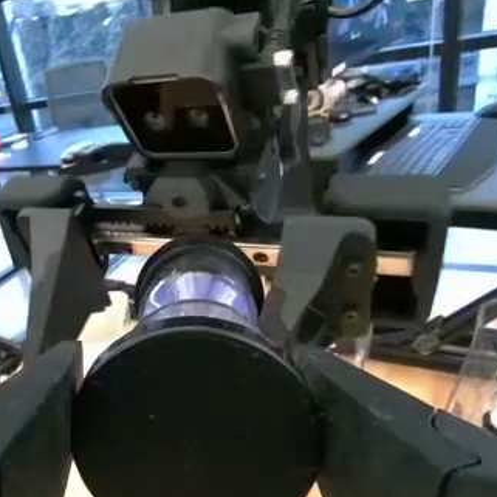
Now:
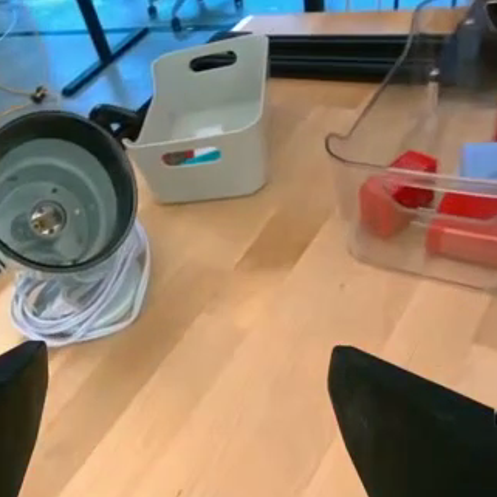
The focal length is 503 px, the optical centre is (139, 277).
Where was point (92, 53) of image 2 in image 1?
[7, 258]
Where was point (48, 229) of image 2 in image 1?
out of view
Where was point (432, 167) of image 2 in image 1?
hidden
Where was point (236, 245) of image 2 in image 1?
hidden
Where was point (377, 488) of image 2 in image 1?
on the gripper
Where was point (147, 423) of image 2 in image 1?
out of view
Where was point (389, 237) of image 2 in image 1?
hidden
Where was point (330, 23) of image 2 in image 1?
hidden
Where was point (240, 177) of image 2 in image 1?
hidden
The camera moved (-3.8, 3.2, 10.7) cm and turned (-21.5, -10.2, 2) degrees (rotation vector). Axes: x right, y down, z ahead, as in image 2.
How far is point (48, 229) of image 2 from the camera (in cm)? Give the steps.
In image 1: out of view, so can't triangulate
Depth by eye ≈ 42.7 cm
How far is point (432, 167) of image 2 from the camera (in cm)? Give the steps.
In image 1: hidden, so can't triangulate
Depth by eye ≈ 39.5 cm
